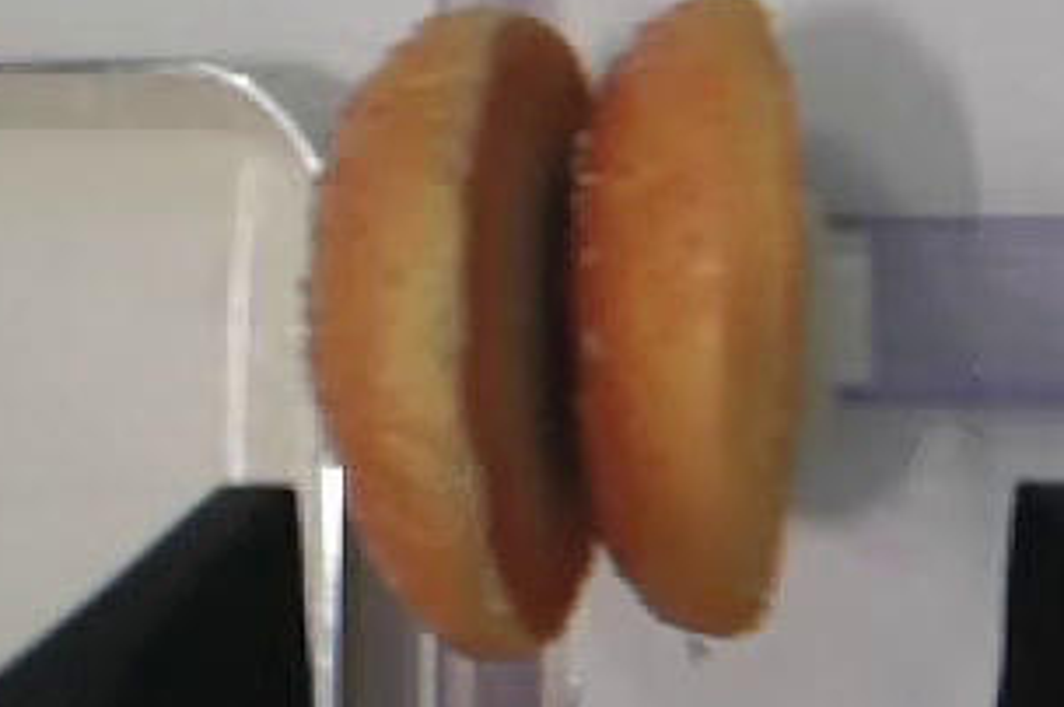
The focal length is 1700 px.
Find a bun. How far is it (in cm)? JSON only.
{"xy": [442, 306], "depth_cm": 20.5}
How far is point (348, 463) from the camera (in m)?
0.213
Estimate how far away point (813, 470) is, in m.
0.305
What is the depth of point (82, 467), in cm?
32.9
